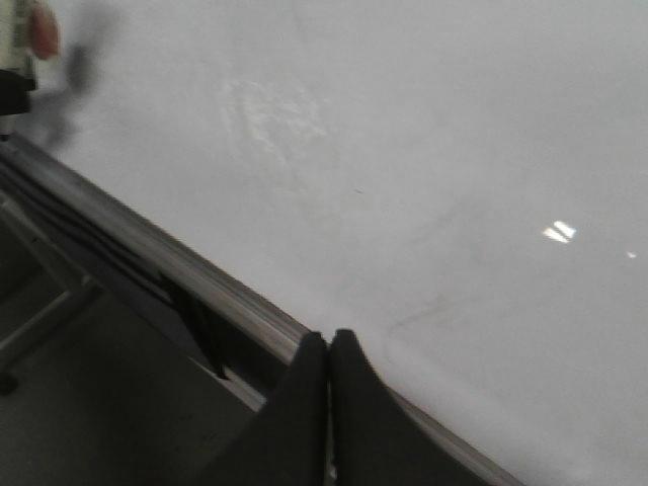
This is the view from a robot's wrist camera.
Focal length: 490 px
**Question:** Which way should you move, and how far in each direction, so you point directly at the marker in centimetres? A rough figure will do. Number only. Positive means right and down.
**Answer:** [-16, -6]

**Question:** How far in the gripper's pointing direction does the marker lie beyond the fingertips in centimetres? A rough figure will do. Number only.
**Answer:** 18

